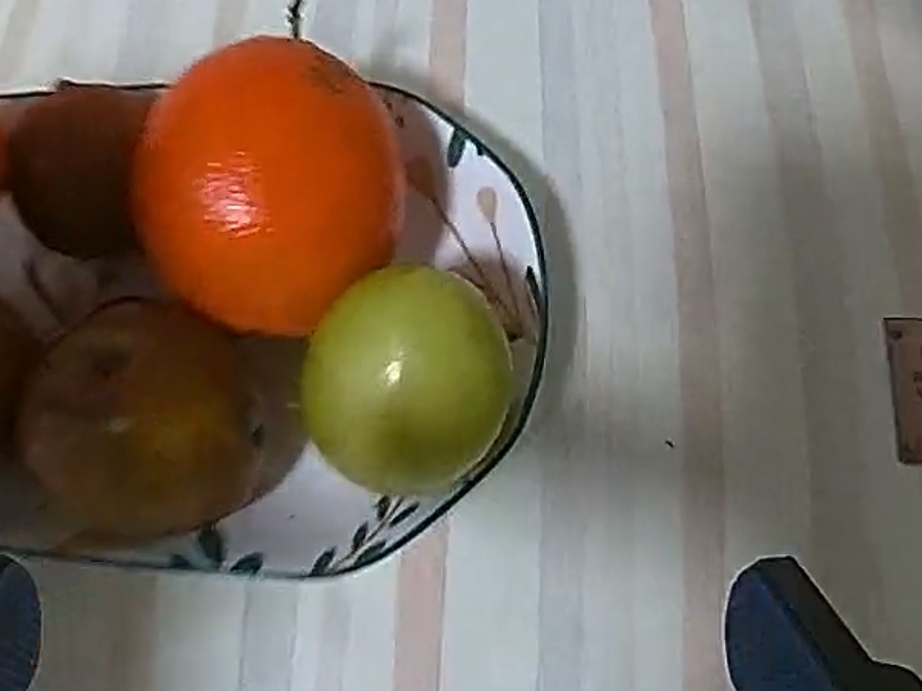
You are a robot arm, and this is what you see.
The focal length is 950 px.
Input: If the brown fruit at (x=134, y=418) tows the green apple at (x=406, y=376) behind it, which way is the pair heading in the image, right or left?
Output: left
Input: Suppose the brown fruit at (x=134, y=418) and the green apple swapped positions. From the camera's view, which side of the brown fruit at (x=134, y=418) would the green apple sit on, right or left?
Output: left
